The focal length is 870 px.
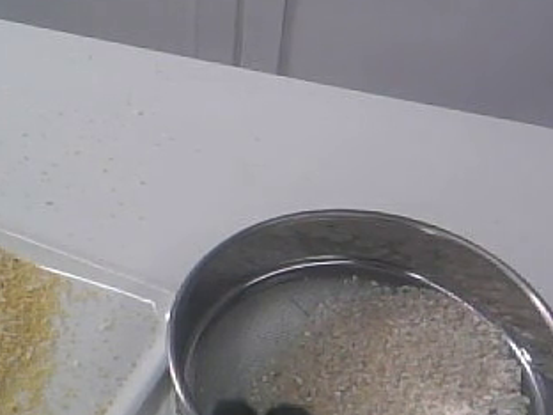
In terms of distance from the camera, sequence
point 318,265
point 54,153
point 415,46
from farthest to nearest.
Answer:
point 415,46, point 54,153, point 318,265

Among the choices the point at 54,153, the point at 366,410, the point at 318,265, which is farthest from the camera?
the point at 54,153

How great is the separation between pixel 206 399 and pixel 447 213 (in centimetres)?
23.2

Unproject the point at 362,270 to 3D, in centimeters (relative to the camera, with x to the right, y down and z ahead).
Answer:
(5.3, 3.9, 53.6)

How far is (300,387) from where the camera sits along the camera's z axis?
462 mm

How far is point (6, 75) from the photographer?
0.685m

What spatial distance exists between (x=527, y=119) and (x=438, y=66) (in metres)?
0.135

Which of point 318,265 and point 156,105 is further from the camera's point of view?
point 156,105

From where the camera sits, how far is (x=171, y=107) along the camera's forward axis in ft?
2.202

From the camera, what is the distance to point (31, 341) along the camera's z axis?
47.4 centimetres

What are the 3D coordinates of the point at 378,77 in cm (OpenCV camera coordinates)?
(13.1, -16.7, 113.1)

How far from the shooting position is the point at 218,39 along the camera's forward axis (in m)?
1.146

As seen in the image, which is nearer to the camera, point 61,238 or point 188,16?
point 61,238

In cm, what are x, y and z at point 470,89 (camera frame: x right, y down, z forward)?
(24.5, -14.8, 111.5)

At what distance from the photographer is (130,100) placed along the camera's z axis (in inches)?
26.49

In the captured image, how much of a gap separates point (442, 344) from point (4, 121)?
0.355 metres

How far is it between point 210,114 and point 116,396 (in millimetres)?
276

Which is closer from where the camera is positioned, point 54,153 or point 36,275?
point 36,275

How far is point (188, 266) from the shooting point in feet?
1.755

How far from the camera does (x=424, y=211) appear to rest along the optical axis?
599mm

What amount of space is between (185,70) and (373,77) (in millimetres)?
467

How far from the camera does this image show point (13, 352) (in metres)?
0.465

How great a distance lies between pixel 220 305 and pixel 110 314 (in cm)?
6.3
